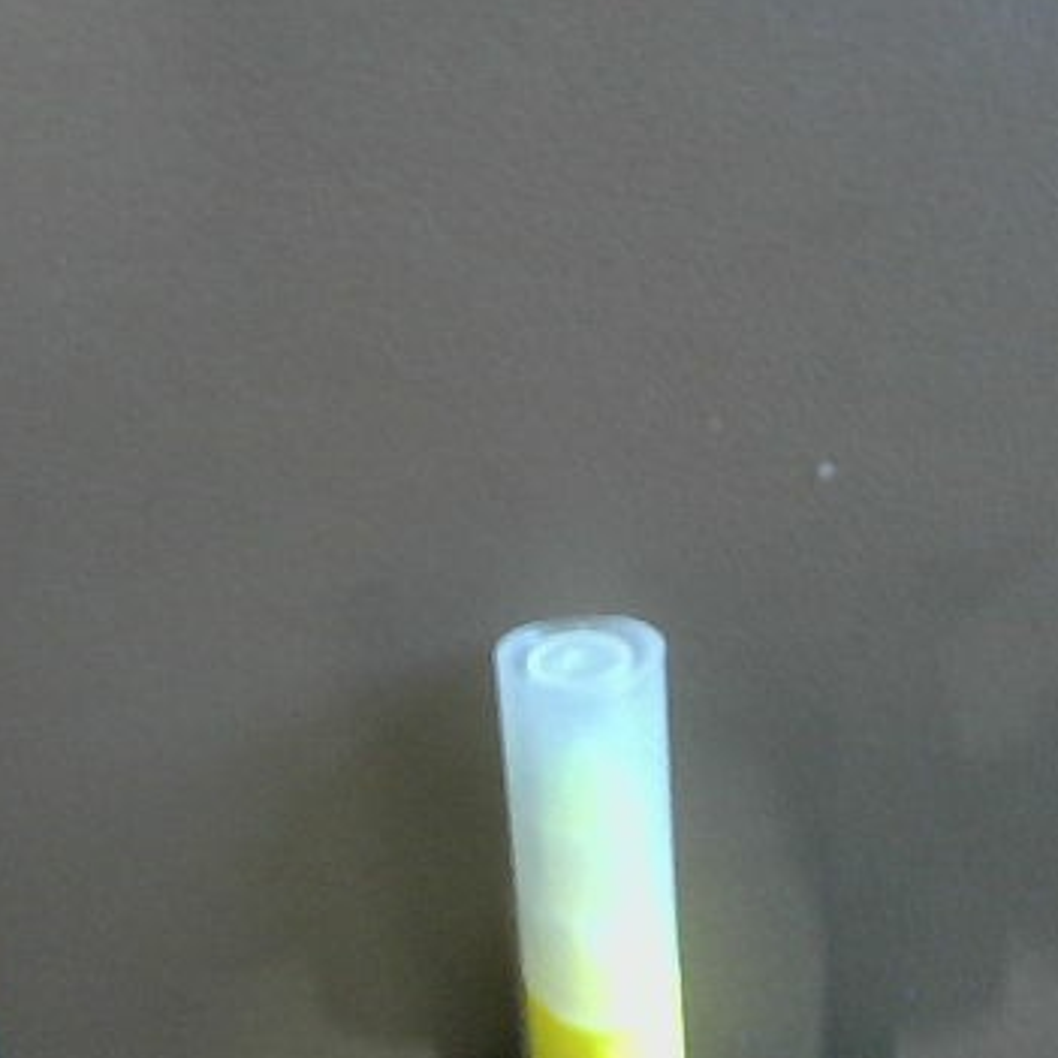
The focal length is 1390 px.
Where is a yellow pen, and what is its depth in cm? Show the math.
Position in the image: (580, 682)
Edges: (518, 877), (674, 870)
Size in pixels = sqrt((674 - 518)**2 + (877 - 870)**2) = 156 px
Actual size ~ 1.5 cm
Distance from the camera = focal length * actual size / size in pixels = 1390 * 1.5 / 156 = 13.4 cm
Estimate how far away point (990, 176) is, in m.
0.12
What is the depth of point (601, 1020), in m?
0.13
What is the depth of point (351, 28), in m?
0.12
